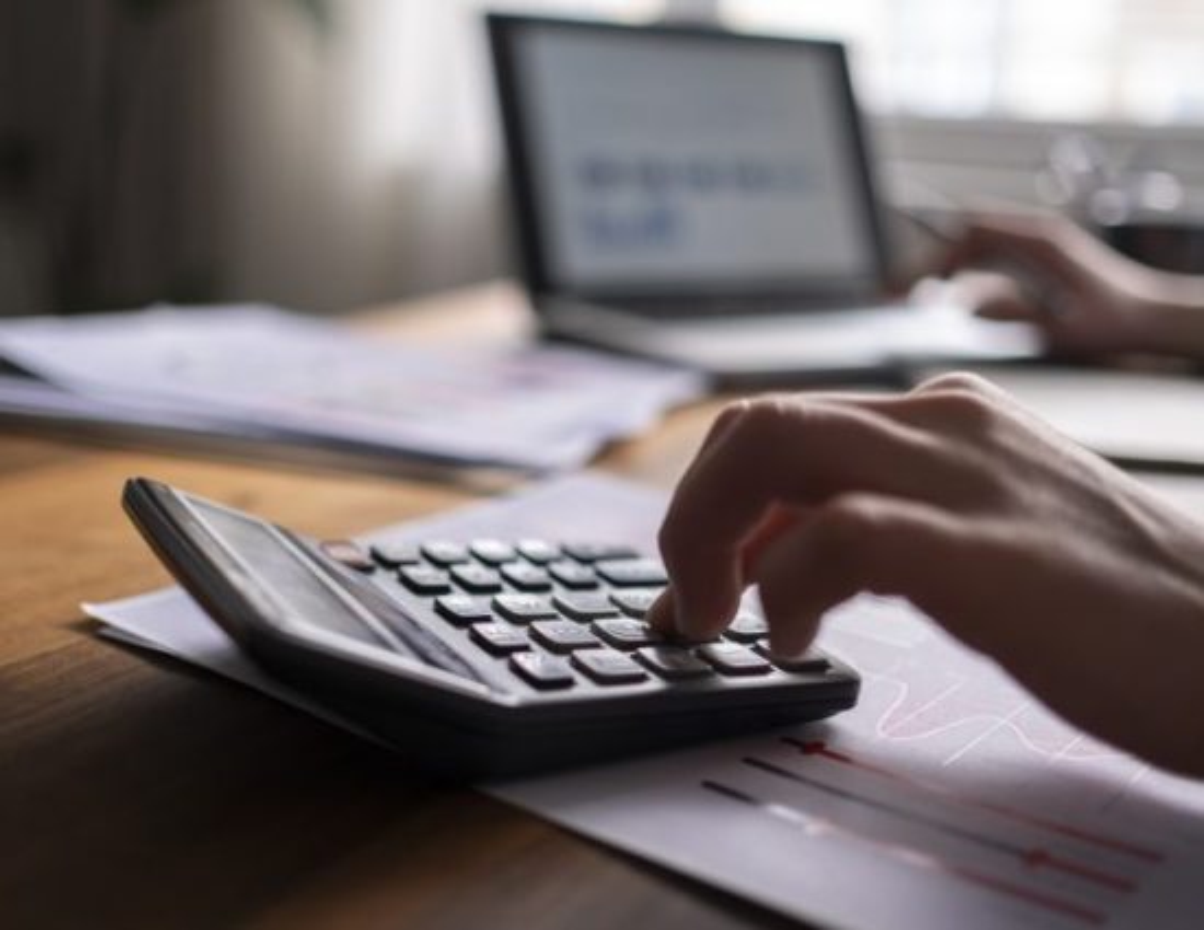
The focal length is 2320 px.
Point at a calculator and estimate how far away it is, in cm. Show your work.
Pixel: (478, 642)
Endpoints: (136, 524), (846, 707)
Size in the image = √((846 − 136)² + (707 − 524)²) = 733 px
True size ≈ 17.3 cm
Distance = focal length × true size / size in the image = 2320 × 17.3 / 733 = 54.8 cm
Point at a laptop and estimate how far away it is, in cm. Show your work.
Pixel: (710, 202)
Endpoints: (491, 49), (1029, 355)
Size in the image = √((1029 − 491)² + (355 − 49)²) = 619 px
True size ≈ 32.2 cm
Distance = focal length × true size / size in the image = 2320 × 32.2 / 619 = 120.7 cm
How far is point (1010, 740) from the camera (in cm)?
55.8
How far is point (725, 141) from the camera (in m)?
1.247
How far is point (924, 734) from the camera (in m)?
0.560
